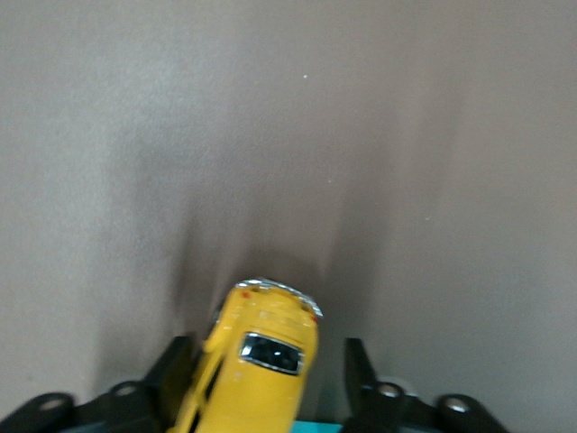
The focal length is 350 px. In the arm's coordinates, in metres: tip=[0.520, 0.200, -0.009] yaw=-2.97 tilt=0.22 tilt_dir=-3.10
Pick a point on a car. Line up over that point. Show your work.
Car: pixel (259, 347)
Where the gripper would land: (269, 352)
Error right in the picture ≈ -0.009 m
Error up in the picture ≈ 0.020 m
Picture right, in the arm's axes = (cos(yaw), sin(yaw)) = (cos(-2.97), sin(-2.97)) = (-0.985, -0.171)
Picture up, in the arm's axes = (-sin(yaw), cos(yaw)) = (0.171, -0.985)
Move = error right × picture right + error up × picture up = -0.009 × (-0.985, -0.171) + 0.020 × (0.171, -0.985) = (0.012, -0.018) m
New position = tip + move = (0.520, 0.200) + (0.012, -0.018) = (0.532, 0.182) m
Distance to move = √(0.012² + (-0.018)²) = 0.022 m
Lined up before the move (within 0.02 m)? 0.022 ≥ 0.02, so no
